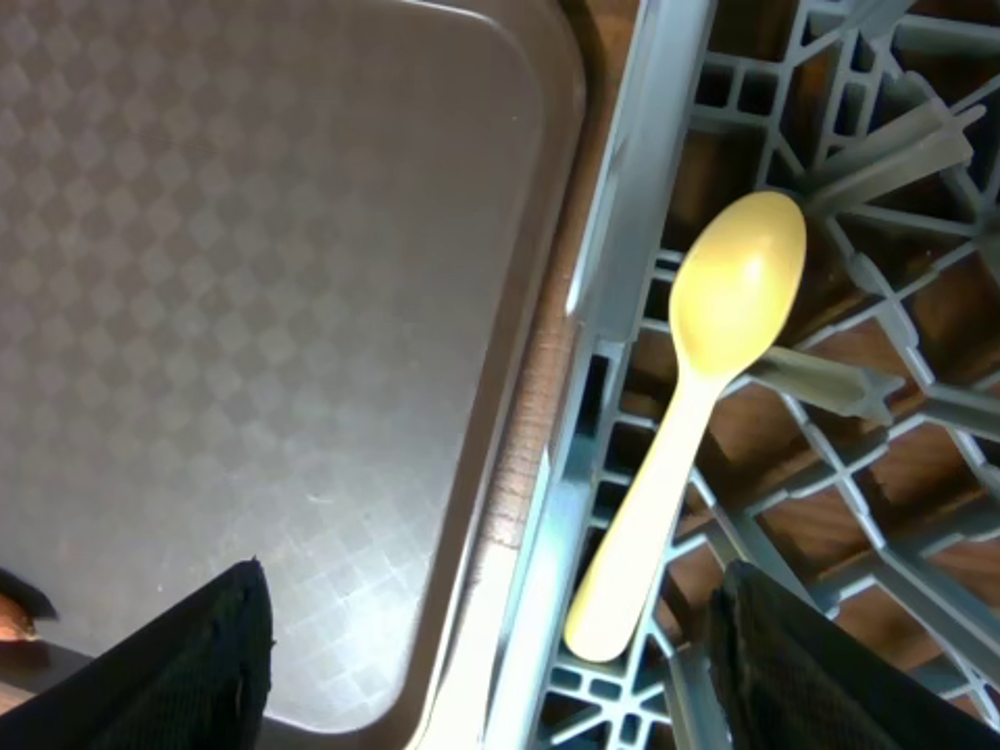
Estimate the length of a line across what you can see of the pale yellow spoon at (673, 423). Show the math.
Real size ≈ 15.3 cm
Edge pixels: (572, 649), (778, 193)
Size in pixels = sqrt((778 - 572)^2 + (649 - 193)^2) = 500 px
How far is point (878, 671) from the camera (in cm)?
6.7
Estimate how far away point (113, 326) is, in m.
0.256
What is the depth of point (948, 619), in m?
0.171
